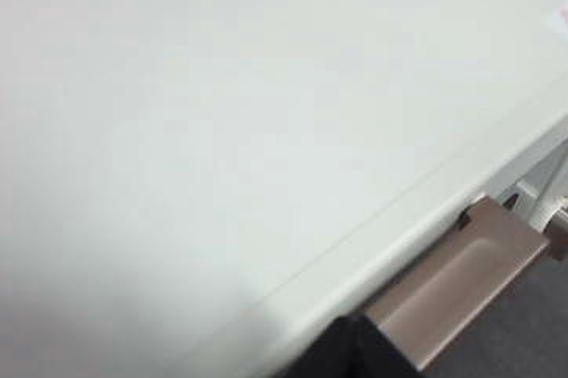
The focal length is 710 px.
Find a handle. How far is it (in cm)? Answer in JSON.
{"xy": [466, 281], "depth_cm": 21.5}
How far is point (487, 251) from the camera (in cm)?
22.3
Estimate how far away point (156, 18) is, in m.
0.252
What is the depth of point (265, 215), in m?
0.202
